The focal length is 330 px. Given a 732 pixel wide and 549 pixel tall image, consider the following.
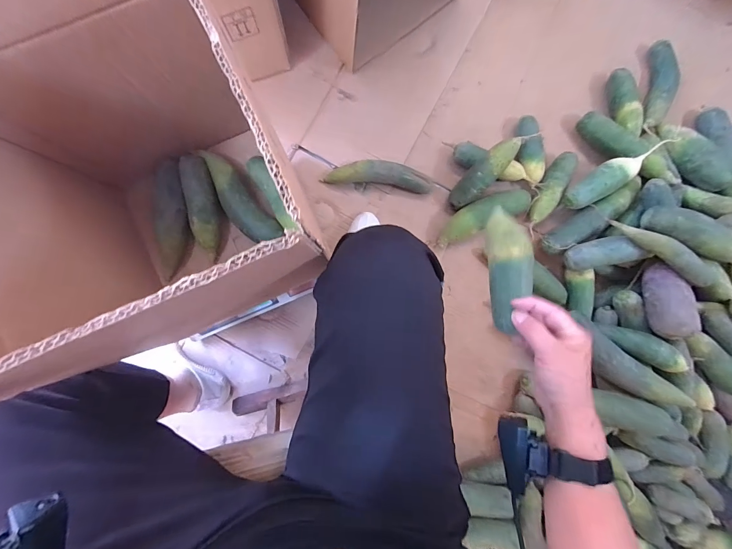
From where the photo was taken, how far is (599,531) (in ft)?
1.005

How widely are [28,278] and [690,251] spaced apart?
118.2cm

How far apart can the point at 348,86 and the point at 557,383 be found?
74.2 centimetres

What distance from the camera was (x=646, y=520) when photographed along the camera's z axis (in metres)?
0.696

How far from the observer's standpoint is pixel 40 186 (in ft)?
1.600

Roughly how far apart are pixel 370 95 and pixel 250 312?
1.871 feet

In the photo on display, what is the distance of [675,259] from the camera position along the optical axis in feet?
2.258

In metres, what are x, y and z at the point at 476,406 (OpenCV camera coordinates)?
(0.273, 0.326, 0.823)

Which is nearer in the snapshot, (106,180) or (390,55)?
(106,180)

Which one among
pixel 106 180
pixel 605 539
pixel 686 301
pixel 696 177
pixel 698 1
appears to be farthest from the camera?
pixel 698 1

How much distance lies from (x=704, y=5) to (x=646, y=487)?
125.2 cm

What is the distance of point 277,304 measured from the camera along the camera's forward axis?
2.428 ft

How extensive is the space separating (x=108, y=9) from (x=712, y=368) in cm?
124.1

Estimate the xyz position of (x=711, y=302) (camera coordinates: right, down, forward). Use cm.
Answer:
(75.1, 6.1, 72.5)

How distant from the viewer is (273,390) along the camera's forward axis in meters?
0.739

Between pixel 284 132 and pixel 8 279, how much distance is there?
543 millimetres

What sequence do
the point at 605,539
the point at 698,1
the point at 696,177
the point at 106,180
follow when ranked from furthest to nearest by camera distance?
the point at 698,1
the point at 696,177
the point at 106,180
the point at 605,539

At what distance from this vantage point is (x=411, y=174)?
74.1cm

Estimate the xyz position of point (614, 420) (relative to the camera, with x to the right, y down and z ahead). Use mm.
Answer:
(530, 311, 711)

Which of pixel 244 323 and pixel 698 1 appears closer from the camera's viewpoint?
pixel 244 323

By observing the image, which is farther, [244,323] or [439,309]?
[244,323]

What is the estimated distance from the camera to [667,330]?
68.4cm

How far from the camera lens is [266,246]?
0.587ft
